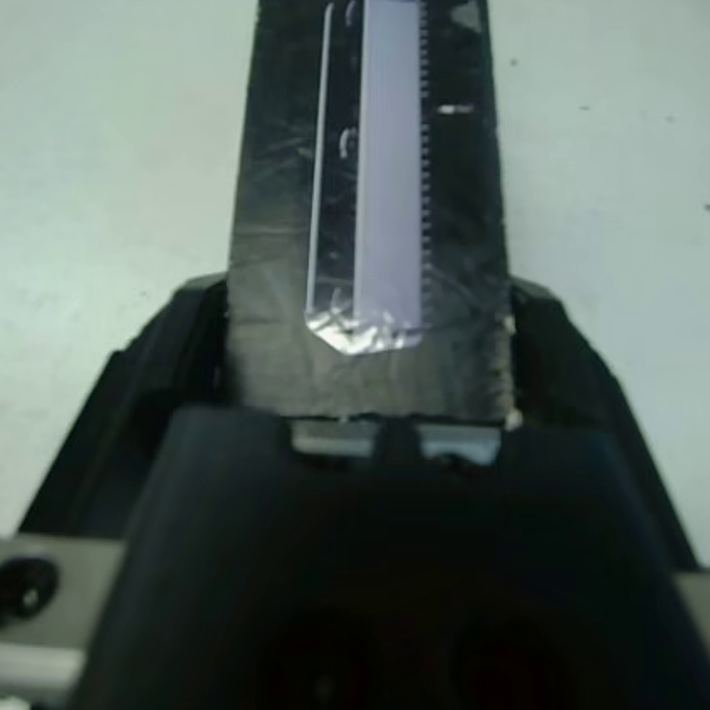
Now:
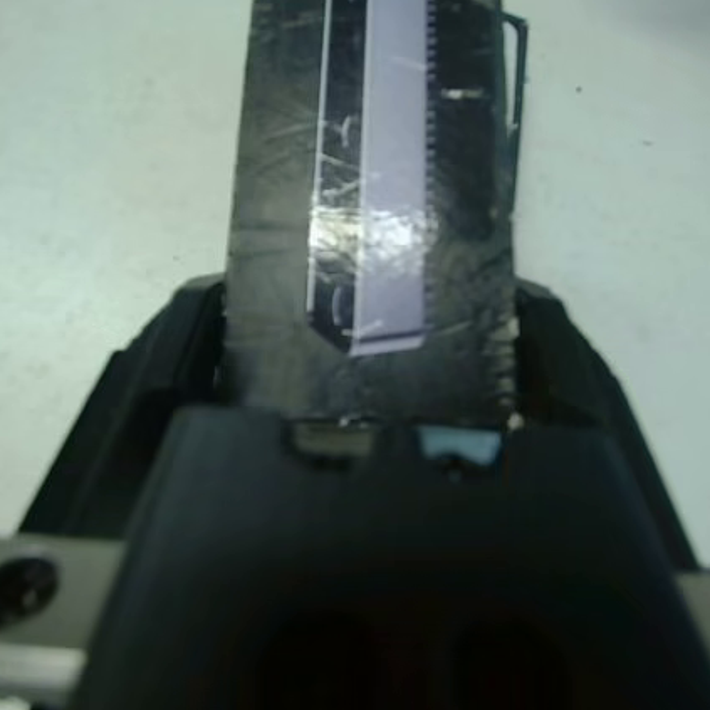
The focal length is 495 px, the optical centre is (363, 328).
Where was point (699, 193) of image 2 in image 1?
[640, 152]
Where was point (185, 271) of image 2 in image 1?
[153, 303]
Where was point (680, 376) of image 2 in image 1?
[626, 335]
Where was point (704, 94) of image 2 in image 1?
[643, 46]
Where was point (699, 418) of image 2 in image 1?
[644, 372]
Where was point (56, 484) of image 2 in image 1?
on the gripper
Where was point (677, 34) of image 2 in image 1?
out of view
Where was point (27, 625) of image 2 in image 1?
on the gripper
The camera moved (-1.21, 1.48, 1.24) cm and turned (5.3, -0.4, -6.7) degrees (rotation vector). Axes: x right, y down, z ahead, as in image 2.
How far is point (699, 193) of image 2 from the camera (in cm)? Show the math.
Same point in image 1: (640, 152)
Lens distortion: small
Without the rotation = (640, 152) rotated by (-5.3, 0.4, 6.7) degrees = (653, 234)
Shift in x = 653 - 699 = -46 px
Pixels from centre = 653 - 363 = 290 px
Depth = (focal length · move right - pixels from centre · move ahead) / shift = (495 · (-1.21) - 290 · 1.24) / (-46) = (-598.95 - 359.6) / (-46) = -958.55 / (-46) = 20.8 cm
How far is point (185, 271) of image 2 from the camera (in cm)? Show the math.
Same point in image 1: (153, 303)
Lens distortion: small
Without the rotation = (153, 303) rotated by (-5.3, 0.4, 6.7) degrees = (159, 325)
Shift in y = 325 - 271 = 54 px
Pixels from centre = 325 - 328 = -3 px
Depth = (focal length · move down - pixels from centre · move ahead) / shift = (495 · 1.48 - (-3) · 1.24) / 54 = (732.6 - (-3.72)) / 54 = 736.32 / 54 = 13.6 cm
